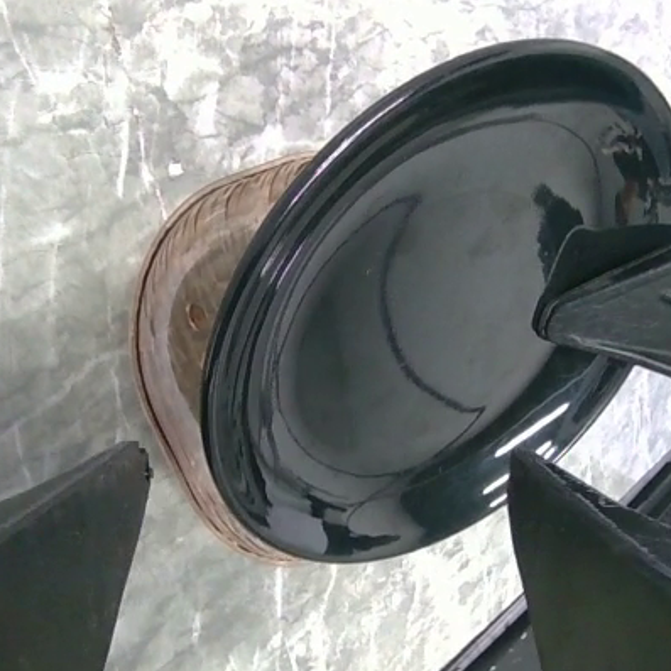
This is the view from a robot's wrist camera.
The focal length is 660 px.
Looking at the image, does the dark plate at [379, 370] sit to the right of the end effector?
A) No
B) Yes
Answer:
B)
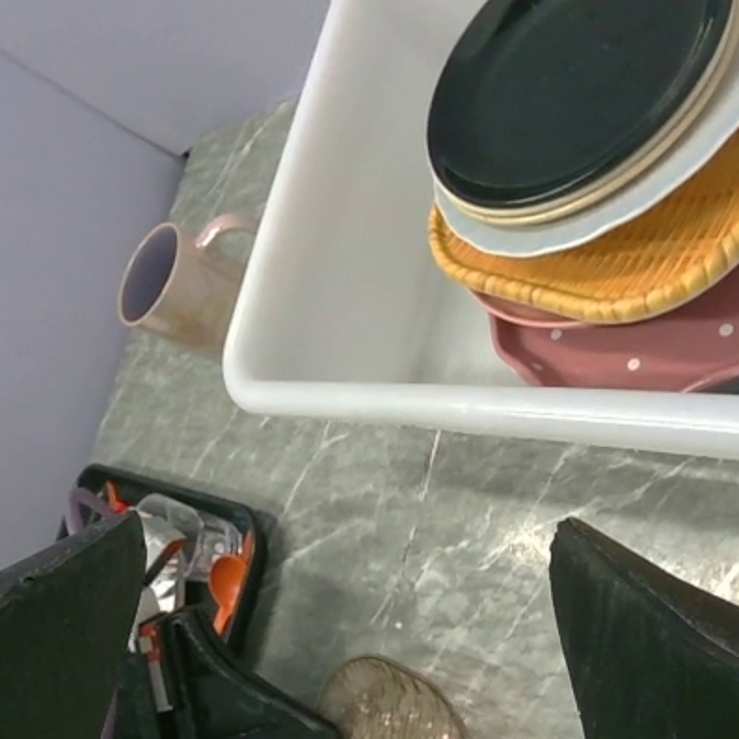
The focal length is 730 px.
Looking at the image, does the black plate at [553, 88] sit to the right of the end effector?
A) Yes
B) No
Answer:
A)
